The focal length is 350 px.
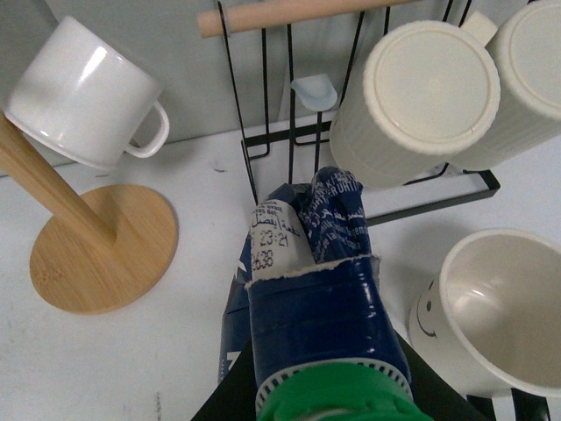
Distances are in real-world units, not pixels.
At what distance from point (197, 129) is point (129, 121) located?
5.78 inches

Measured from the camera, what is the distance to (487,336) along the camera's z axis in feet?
0.855

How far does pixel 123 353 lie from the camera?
0.269 metres

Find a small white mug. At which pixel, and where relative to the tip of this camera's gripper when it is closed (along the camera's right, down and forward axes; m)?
(83, 92), offset (-0.120, -0.091, 0.095)

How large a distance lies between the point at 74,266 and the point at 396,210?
0.290 metres

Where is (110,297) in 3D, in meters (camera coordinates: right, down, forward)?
(-0.138, 0.066, 0.281)

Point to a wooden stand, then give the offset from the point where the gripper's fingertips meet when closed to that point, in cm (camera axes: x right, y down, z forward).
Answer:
(101, 238), offset (-15.8, -0.3, 18.7)

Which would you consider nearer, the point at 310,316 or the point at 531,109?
the point at 310,316

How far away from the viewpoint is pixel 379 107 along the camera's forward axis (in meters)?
0.182

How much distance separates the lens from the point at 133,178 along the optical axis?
359 mm

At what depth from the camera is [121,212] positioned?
32.2 cm

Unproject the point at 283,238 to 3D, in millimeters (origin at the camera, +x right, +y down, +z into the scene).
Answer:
(1, 4, 68)

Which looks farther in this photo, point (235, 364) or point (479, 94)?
point (479, 94)

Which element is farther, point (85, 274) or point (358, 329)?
point (85, 274)

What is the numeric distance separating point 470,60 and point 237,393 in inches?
7.95

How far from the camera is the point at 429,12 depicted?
0.277 metres

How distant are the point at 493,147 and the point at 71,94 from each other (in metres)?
0.264

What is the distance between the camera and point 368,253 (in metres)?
0.062

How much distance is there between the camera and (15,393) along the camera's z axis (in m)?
0.258
